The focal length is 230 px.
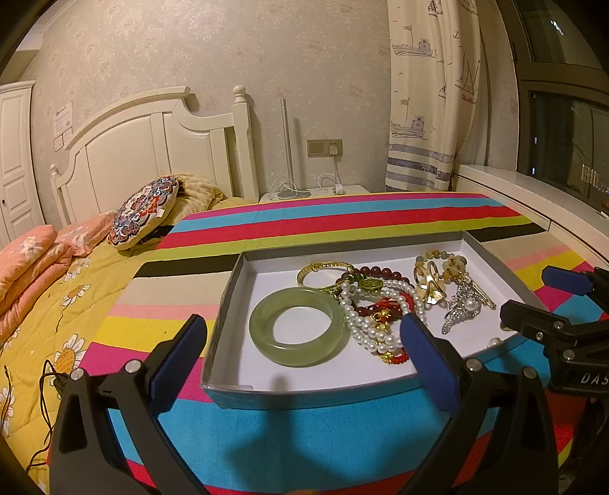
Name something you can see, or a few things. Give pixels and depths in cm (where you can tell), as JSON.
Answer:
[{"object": "bangle", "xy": [300, 327]}, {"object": "shallow white box", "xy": [225, 304], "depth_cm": 18.9}]

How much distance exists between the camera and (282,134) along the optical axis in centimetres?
104.6

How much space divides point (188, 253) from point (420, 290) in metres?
0.329

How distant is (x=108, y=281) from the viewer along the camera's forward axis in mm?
567

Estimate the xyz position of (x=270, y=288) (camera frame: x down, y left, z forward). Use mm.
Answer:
(40, 36, 248)

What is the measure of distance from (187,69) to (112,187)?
80.7 centimetres

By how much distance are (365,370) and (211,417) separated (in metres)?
0.118

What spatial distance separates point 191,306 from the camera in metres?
0.232

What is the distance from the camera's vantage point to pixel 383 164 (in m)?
1.139

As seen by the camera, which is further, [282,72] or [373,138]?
[373,138]

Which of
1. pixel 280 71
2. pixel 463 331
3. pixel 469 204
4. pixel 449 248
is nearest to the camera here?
pixel 463 331

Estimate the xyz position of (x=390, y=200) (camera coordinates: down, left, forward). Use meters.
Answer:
(-0.109, -0.189, 0.482)

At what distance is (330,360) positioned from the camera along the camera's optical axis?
16.5 centimetres

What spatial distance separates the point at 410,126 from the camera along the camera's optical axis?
29.79 inches

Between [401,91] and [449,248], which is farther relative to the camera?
[401,91]

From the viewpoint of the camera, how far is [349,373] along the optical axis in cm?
15.3

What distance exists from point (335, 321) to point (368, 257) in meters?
0.117

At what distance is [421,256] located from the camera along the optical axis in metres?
0.259
